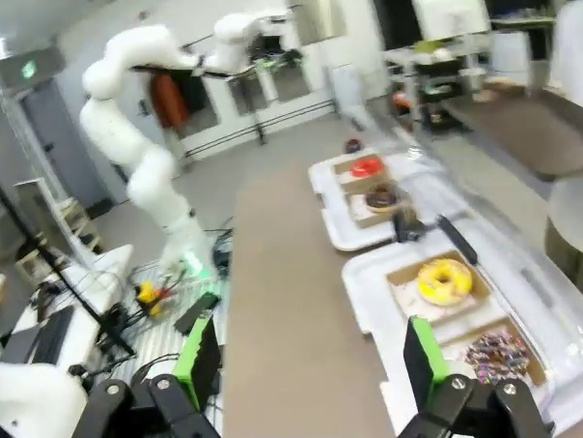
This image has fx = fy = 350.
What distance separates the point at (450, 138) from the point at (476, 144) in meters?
0.29
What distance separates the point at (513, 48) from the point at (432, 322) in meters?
3.03
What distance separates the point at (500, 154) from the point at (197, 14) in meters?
3.43
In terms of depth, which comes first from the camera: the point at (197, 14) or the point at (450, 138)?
point at (450, 138)
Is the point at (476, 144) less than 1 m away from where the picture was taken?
no
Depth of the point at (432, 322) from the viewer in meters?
0.49
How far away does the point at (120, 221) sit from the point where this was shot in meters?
3.58
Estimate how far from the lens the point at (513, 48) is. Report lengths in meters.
2.36
